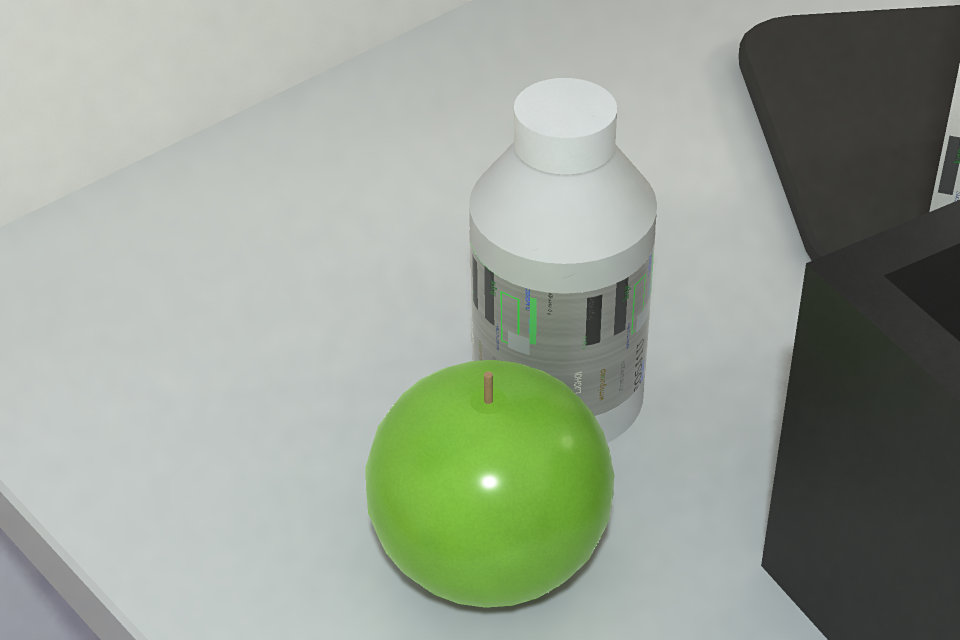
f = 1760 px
Input: I'd like the distance from the camera to the spot at <490, 488>. Report lengths in meters.
Output: 0.476 metres
Input: i need the depth for the bottle at <566, 251>
Report lengths in meters.
Output: 0.512 metres
Input: Is the spot at <139, 478> in excess of 0.2 metres from the lens? True or false?
Output: true
Input: Is the spot at <566, 420> less than 0.8 metres away from where the picture was taken? True or false?
Output: true
Input: Which of the two, the spot at <855, 604> or the spot at <871, 199>, is further from the camera?
Output: the spot at <871, 199>
